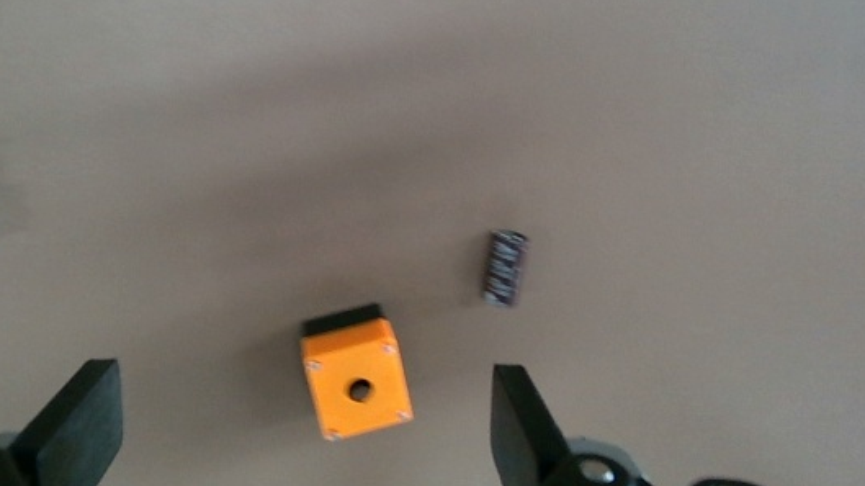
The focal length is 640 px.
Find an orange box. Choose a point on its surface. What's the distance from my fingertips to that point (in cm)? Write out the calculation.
Where the fingertips would meet: pixel (312, 380), depth ≈ 16.4 cm
Orange box: pixel (352, 352), depth ≈ 49.9 cm
Forward = object depth - fingertip depth = 49.9 - 16.4 = 33.5 cm
Right of the fingertips ≈ 0.9 cm
Down from the fingertips ≈ 10.0 cm
Distance = sqrt(forward^2 + right^2 + down^2) = sqrt(33.5^2 + 0.9^2 + 10.0^2) = 35.0 cm
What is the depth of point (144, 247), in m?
0.519
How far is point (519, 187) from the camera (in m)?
0.551
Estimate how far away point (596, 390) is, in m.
0.614
